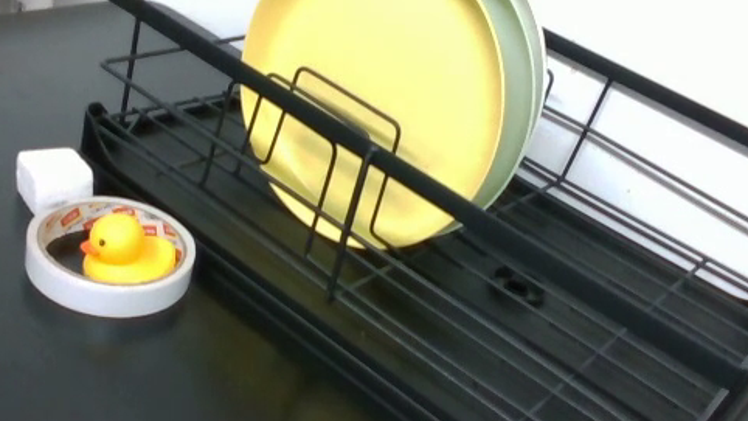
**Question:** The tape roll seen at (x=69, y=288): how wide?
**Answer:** 9.0 cm

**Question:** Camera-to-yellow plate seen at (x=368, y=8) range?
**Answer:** 58.0 cm

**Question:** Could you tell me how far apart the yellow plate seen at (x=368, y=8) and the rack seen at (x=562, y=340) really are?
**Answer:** 23.6 cm

